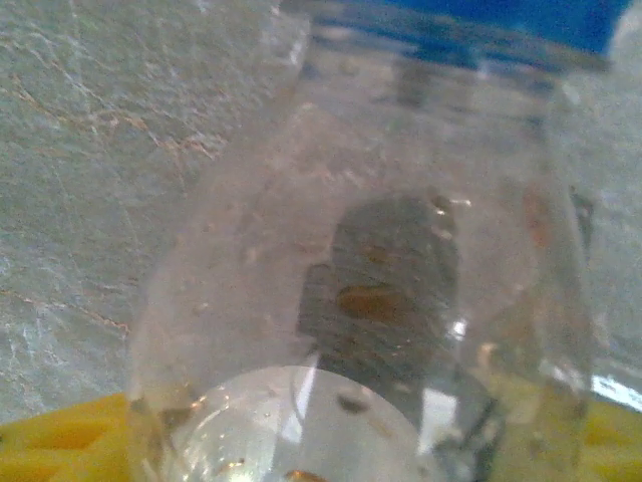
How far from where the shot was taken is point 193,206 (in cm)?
9.5

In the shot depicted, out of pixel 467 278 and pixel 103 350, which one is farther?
pixel 103 350

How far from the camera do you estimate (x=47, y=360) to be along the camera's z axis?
138 millimetres

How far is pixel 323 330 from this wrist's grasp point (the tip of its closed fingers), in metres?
0.014

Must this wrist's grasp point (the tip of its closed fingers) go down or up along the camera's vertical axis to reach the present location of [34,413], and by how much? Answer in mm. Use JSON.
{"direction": "down", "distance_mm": 33}

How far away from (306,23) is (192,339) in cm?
7.6

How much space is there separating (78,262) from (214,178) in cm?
5.5

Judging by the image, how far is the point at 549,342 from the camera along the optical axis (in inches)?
3.17

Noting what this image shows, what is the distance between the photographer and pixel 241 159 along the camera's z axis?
86 mm

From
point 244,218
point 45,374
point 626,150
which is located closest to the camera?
point 626,150

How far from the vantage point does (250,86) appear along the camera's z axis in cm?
7.9

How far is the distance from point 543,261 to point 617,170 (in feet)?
0.067

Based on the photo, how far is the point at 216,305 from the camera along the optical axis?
0.096 metres

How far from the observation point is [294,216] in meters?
0.085

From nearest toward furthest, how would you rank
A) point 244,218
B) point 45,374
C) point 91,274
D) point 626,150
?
point 626,150
point 244,218
point 91,274
point 45,374

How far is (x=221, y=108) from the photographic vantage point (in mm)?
83

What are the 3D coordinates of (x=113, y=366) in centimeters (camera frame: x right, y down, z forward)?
(-6.7, 4.1, 12.9)

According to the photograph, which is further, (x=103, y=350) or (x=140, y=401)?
(x=103, y=350)

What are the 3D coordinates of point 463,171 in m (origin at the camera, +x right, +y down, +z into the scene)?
(0.028, -0.014, 0.076)

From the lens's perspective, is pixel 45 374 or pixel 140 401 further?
pixel 45 374

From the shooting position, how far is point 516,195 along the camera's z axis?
2.96 inches

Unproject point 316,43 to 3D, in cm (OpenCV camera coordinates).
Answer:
(0.0, -3.7, 7.3)

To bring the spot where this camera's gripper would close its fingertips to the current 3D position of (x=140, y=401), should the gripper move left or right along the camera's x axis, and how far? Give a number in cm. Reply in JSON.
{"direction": "left", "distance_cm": 3.6}

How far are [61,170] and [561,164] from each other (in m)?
0.114

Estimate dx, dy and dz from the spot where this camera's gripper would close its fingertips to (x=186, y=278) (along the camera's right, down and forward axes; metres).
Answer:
(-0.034, -0.026, 0.005)

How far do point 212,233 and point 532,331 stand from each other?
73mm

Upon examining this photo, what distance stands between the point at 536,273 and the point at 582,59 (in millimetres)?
38
